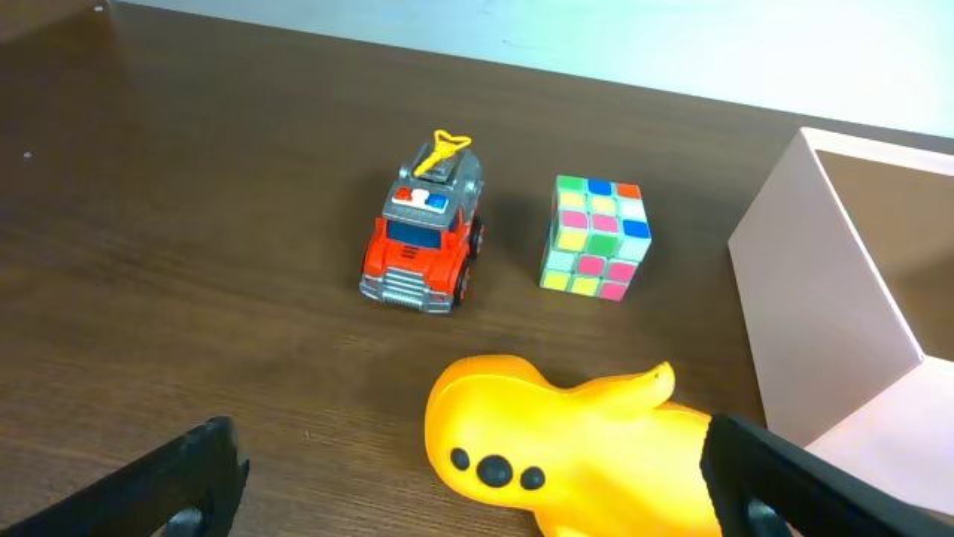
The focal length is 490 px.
In this photo, the way the truck must go, left or right, to reach the multicoloured cube @ column 598, row 237 is right.
The orange toy is the target; the vertical direction the truck needs to travel in the image is down.
Sliding the orange toy over to the multicoloured cube @ column 598, row 237 would move it in the image in this vertical direction: up.
